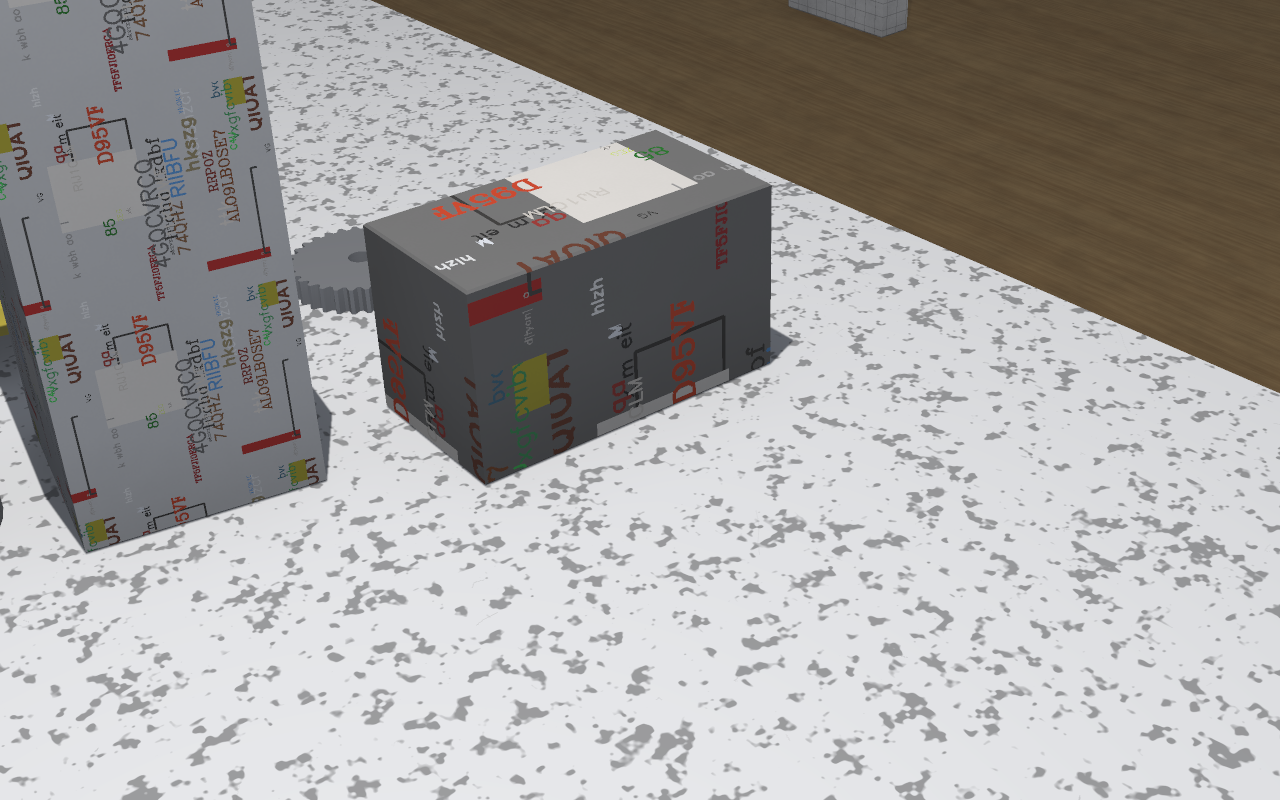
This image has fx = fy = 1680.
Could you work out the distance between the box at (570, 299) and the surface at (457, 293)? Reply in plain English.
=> Measured in 3D, the distance from the box at (570, 299) to the surface at (457, 293) is 3.8 centimeters.
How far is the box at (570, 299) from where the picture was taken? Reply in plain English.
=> The box at (570, 299) has a depth from the camera of 50.9 centimeters.
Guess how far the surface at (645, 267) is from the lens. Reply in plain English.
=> Looking through the camera, the surface at (645, 267) is about 52.3 centimeters away.
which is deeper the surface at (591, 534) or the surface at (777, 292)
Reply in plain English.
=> From the camera's viewpoint, the farther of the surface at (591, 534) and the surface at (777, 292) is the surface at (777, 292).
